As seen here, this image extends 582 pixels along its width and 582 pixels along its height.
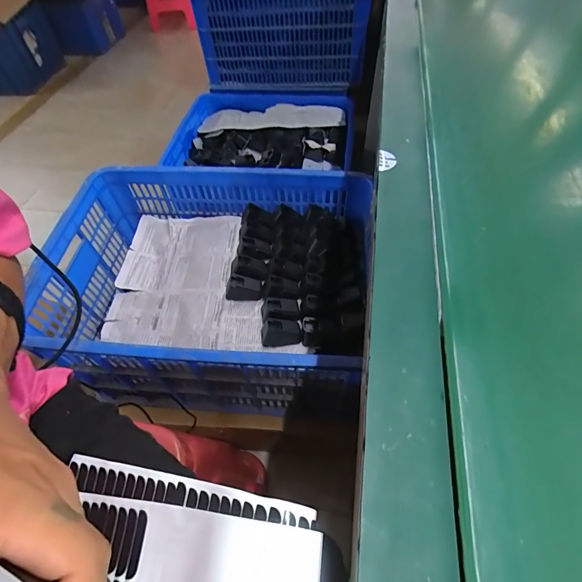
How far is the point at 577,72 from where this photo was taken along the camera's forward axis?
820 millimetres

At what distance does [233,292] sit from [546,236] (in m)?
1.431

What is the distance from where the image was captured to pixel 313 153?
45.58 inches

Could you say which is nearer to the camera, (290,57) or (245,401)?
(245,401)

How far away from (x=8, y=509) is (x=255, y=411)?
0.631m

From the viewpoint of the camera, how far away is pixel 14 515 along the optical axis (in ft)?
0.405

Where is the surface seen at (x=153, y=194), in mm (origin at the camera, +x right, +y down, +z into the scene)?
(-307, -217, 788)

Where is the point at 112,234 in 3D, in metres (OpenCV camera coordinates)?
(-0.404, -0.128, 0.795)

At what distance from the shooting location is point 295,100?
4.367 feet

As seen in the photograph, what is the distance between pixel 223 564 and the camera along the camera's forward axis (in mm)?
196

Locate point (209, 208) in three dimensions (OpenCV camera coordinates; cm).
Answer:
(-18.5, -18.8, 80.1)

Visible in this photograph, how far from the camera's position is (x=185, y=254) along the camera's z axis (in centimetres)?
75.2

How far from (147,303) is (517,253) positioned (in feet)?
5.221

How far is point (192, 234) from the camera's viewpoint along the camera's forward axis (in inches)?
30.40

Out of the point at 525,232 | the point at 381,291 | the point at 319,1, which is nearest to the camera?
the point at 381,291

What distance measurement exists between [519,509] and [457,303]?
6.277 feet

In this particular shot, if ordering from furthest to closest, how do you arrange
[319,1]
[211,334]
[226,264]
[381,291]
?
[319,1] → [226,264] → [211,334] → [381,291]

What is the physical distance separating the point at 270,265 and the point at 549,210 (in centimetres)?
128.2

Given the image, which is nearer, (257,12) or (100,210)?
(100,210)

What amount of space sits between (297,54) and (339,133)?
0.372m

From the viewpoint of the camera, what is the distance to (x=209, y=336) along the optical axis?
628mm

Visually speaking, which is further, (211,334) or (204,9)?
(204,9)

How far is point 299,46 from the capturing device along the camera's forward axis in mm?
1268
